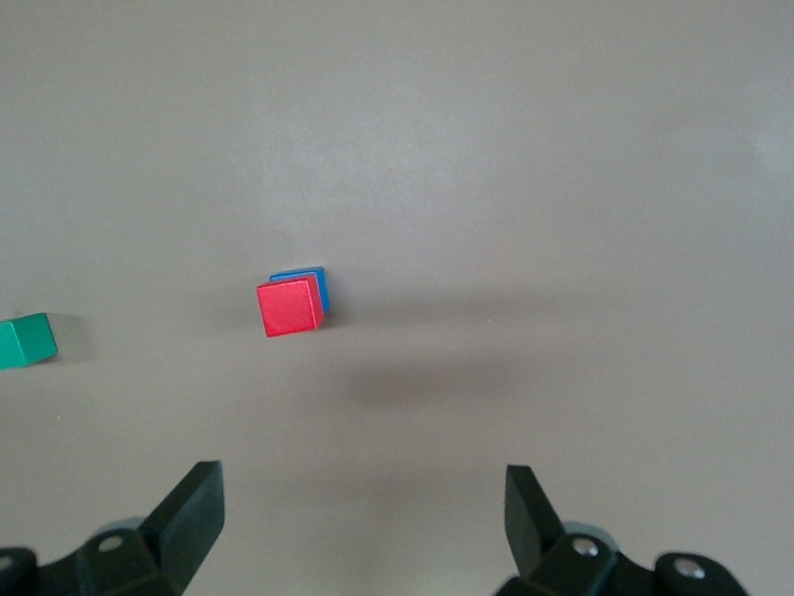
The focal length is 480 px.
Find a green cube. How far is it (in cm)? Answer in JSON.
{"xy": [26, 335], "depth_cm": 51.1}
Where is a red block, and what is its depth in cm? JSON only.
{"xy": [290, 304], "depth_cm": 44.5}
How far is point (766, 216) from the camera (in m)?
0.534
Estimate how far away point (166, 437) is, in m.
0.566
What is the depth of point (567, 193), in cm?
52.8
